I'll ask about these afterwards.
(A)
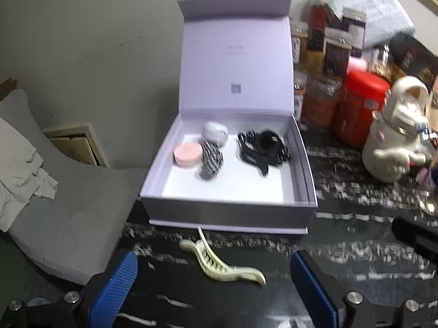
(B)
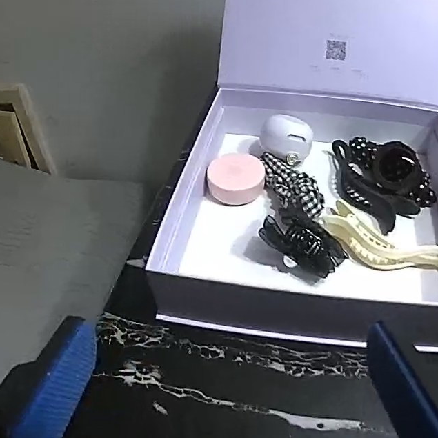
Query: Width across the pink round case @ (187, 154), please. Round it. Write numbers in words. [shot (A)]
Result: Five centimetres.
